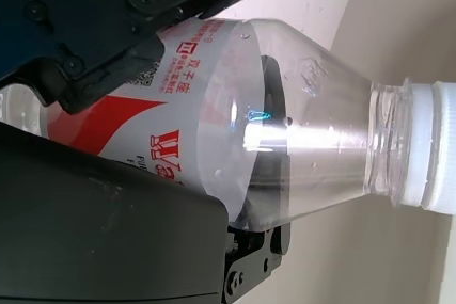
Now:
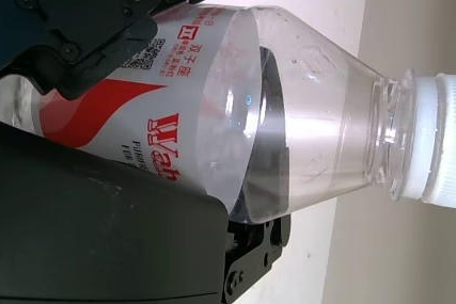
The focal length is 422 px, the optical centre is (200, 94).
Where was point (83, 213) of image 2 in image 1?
on the gripper
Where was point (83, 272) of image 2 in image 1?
on the gripper
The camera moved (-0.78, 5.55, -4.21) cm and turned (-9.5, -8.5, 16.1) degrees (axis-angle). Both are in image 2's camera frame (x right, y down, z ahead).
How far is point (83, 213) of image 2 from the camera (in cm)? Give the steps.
Same point in image 1: it moves with the camera, so can't triangulate
Estimated depth ≈ 6.5 cm
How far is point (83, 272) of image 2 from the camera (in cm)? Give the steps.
Same point in image 1: it moves with the camera, so can't triangulate
Estimated depth ≈ 6.5 cm
